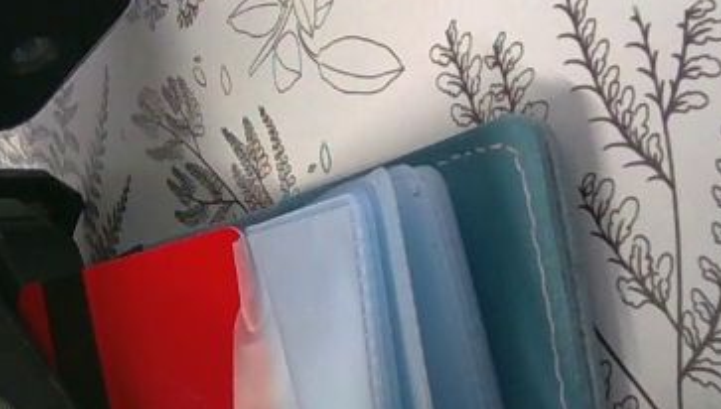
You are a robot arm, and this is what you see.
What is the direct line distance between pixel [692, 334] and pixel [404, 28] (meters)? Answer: It comes to 0.057 m.
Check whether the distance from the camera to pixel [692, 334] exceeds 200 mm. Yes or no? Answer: No
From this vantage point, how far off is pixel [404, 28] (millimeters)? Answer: Roughly 118 mm from the viewpoint.
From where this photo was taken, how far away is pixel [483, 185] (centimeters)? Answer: That's 9.8 cm.
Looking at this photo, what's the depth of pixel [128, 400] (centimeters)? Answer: Somewhere near 15.0 cm.
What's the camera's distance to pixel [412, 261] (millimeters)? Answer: The depth is 98 mm.
